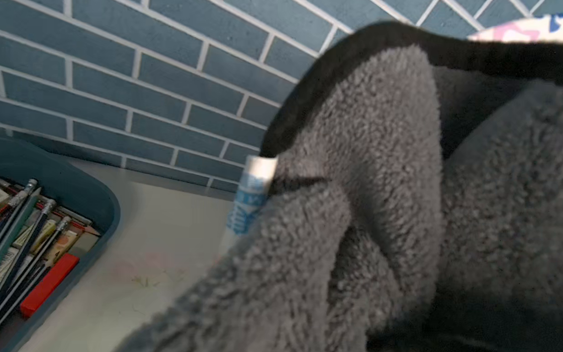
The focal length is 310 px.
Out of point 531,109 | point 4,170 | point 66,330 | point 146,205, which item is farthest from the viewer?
point 146,205

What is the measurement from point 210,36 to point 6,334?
0.328 m

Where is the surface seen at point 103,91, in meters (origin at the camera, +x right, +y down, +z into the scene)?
(-0.194, -0.086, 0.390)

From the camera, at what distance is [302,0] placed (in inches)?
13.31

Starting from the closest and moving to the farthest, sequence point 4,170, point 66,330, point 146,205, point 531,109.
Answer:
point 531,109 → point 66,330 → point 4,170 → point 146,205

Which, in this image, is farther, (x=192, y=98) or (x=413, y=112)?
(x=192, y=98)

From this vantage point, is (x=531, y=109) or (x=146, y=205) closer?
(x=531, y=109)

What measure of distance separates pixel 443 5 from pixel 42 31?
0.411 meters

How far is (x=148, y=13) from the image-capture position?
334 mm

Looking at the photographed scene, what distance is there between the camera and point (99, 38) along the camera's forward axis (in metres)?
0.347

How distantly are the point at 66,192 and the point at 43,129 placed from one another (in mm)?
76

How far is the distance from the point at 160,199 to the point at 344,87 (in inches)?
17.53

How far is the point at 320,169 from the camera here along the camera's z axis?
0.075 m

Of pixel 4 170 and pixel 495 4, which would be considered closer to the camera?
pixel 495 4

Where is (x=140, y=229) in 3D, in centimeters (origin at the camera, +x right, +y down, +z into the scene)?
(-18.1, 6.8, 43.6)

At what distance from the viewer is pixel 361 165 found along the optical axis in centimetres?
7.3

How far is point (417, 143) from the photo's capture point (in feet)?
0.229

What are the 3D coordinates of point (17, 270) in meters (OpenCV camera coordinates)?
(-0.251, 0.087, 0.334)

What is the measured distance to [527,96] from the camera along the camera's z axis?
0.063 meters

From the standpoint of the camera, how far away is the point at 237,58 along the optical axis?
379 millimetres

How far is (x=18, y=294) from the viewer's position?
0.324 meters

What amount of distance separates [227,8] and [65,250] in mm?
298
